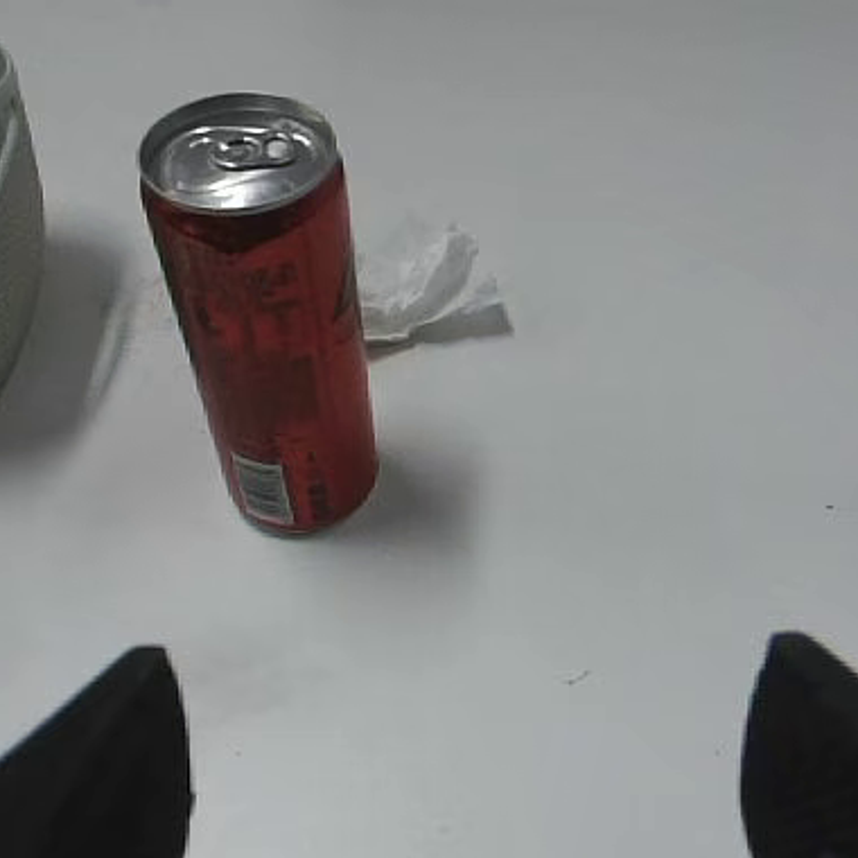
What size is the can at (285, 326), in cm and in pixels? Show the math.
Real size ≈ 14.6 cm
Endpoints: (217, 98), (342, 517)
Size in pixels = √((342 - 217)² + (517 - 98)²) = 437 px
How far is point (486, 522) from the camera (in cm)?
39.9
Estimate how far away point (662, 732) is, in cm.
34.8
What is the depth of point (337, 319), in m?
0.33
